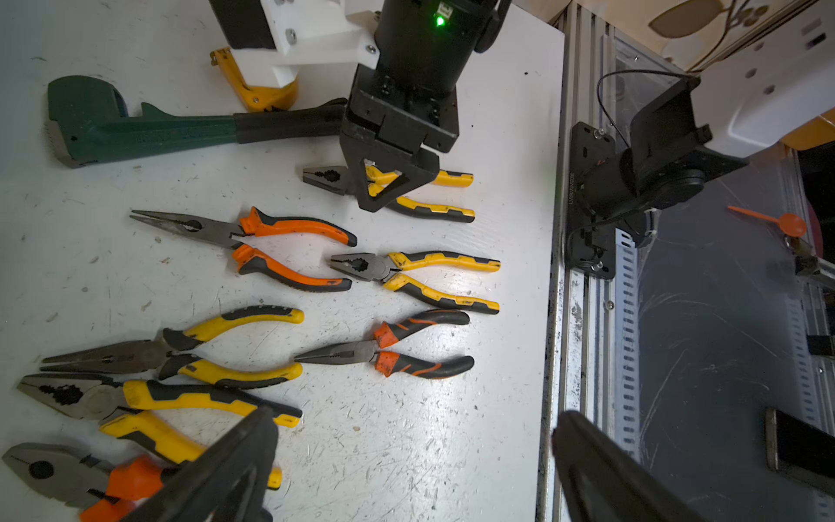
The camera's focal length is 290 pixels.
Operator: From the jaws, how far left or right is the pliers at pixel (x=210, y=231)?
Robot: 16 cm to the left.
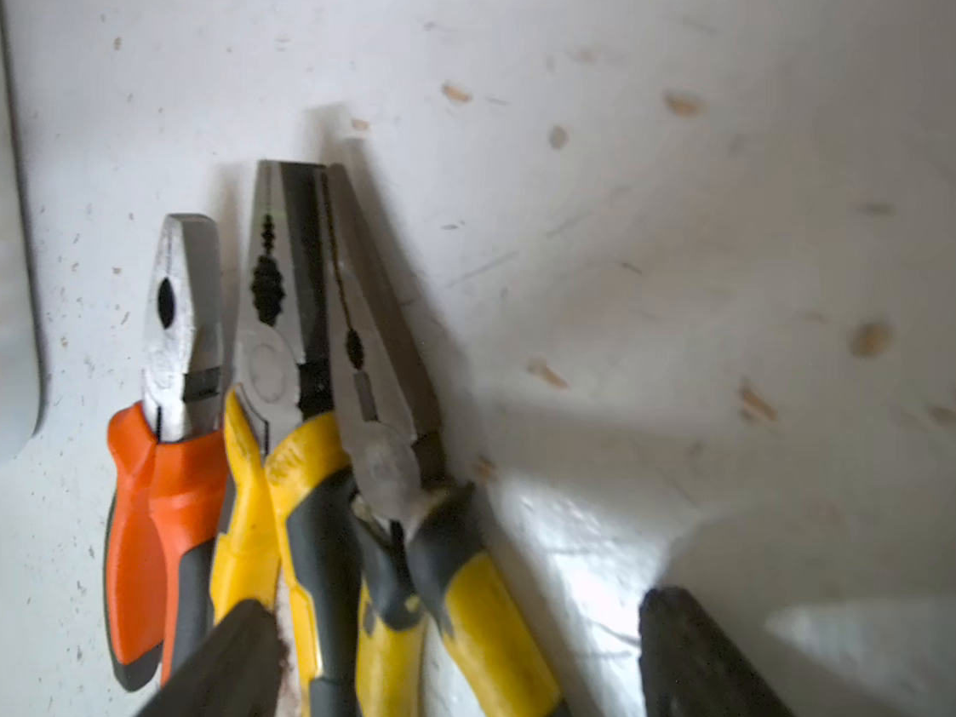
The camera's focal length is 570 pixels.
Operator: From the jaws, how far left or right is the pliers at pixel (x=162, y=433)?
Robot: 8 cm to the left.
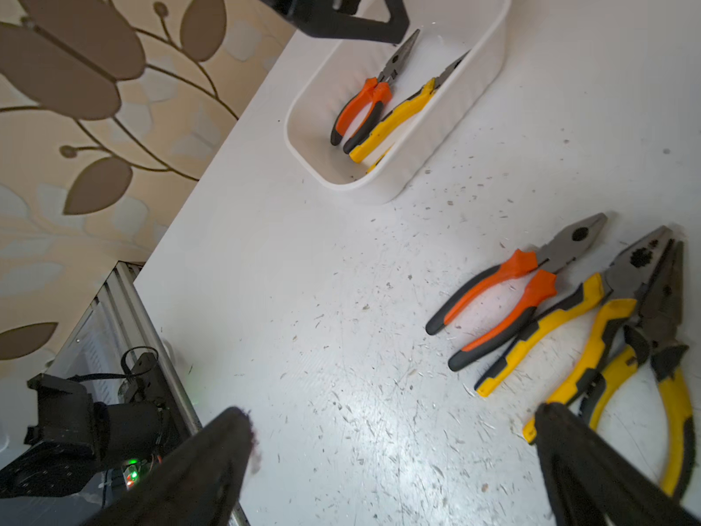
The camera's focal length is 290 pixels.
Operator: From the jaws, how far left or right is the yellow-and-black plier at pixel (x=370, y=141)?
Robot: 2 cm to the left.
